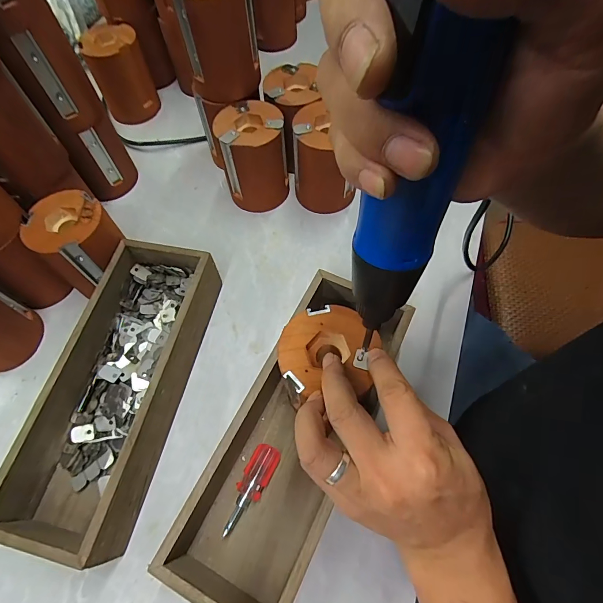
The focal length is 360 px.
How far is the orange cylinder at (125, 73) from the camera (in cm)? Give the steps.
Edge pixels: (101, 23), (138, 124)
Physical span across the view ~ 16.1 cm
Span in the image = sqrt((138 - 101)**2 + (124 - 23)**2) = 108 px
Distance from the camera = focal length * physical span / span in the image = 360 * 16.1 / 108 = 53.7 cm
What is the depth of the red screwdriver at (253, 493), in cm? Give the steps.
Edge pixels: (270, 446), (224, 538)
Physical span across the view ~ 9.2 cm
Span in the image = sqrt((270 - 224)**2 + (538 - 446)**2) = 103 px
Distance from the camera = focal length * physical span / span in the image = 360 * 9.2 / 103 = 32.2 cm
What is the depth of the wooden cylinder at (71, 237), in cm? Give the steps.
Edge pixels: (36, 202), (109, 264)
Physical span across the view ~ 10.4 cm
Span in the image = sqrt((109 - 36)**2 + (264 - 202)**2) = 96 px
Distance from the camera = focal length * physical span / span in the image = 360 * 10.4 / 96 = 39.0 cm
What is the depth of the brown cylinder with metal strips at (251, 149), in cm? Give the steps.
Edge pixels: (241, 102), (271, 210)
Physical span across the view ~ 13.8 cm
Span in the image = sqrt((271 - 241)**2 + (210 - 102)**2) = 112 px
Distance from the camera = focal length * physical span / span in the image = 360 * 13.8 / 112 = 44.4 cm
